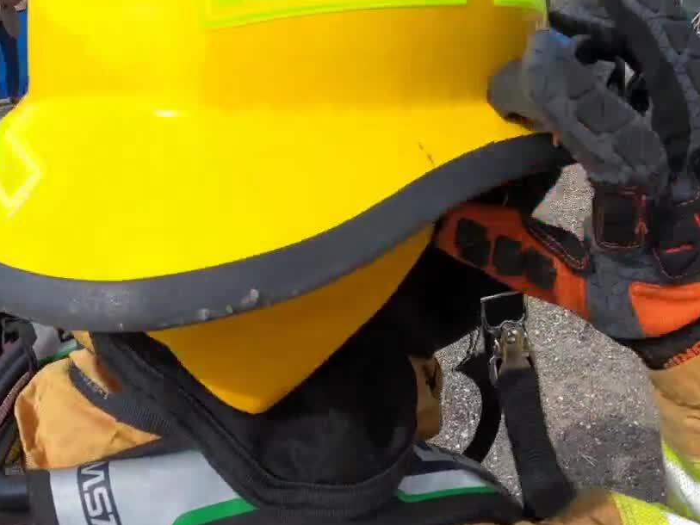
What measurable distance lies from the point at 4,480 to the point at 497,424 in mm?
845

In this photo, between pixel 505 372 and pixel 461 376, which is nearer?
pixel 505 372

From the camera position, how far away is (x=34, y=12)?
117cm

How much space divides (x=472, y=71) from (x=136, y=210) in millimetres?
474

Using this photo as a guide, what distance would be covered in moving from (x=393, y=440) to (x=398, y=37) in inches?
19.9

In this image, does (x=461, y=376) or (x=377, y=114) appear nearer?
(x=377, y=114)

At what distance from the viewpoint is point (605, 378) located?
3.87 m

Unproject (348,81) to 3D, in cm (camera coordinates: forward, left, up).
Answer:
(107, 0, 22)

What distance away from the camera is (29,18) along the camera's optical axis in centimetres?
117

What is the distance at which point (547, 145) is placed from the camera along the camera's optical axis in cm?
113

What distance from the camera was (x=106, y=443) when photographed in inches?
49.6

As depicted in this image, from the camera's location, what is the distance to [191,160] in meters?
1.02

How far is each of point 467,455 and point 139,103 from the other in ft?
2.92

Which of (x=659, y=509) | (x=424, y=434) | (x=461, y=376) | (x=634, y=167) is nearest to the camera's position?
(x=634, y=167)

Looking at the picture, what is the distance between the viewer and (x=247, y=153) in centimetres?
103

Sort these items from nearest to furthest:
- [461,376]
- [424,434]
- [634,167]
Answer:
1. [634,167]
2. [424,434]
3. [461,376]

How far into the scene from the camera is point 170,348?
3.57ft

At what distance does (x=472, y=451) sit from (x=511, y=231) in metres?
0.57

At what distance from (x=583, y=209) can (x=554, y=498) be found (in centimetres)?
442

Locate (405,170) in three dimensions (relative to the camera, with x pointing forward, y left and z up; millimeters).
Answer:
(1046, -66, 109)

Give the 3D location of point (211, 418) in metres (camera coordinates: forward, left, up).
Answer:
(1.08, 0.17, -0.19)

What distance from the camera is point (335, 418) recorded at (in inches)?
42.6
